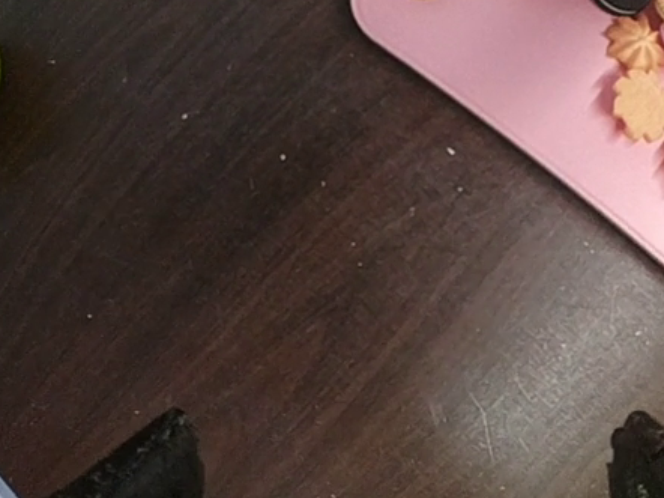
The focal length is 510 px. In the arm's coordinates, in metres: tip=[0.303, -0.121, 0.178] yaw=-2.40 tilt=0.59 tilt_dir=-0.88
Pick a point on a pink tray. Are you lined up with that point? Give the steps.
Pink tray: at (513, 42)
Where the gripper would land: (393, 339)
Gap right in the image ≈ 0.068 m
Gap up in the image ≈ 0.168 m
Image right, in the arm's axes = (cos(yaw), sin(yaw)) = (cos(-2.40), sin(-2.40)) = (-0.737, -0.675)
Image up, in the arm's axes = (-sin(yaw), cos(yaw)) = (0.675, -0.737)
Move = gap right · image right + gap up · image up = 0.068 · (-0.737, -0.675) + 0.168 · (0.675, -0.737) = (0.063, -0.170) m
Target = tip + move = (0.303, -0.121) + (0.063, -0.170) = (0.366, -0.291) m
Distance to move = √(0.063² + (-0.170)²) = 0.181 m
Lined up (within 0.02 m)? 0.181 ≥ 0.02, so no
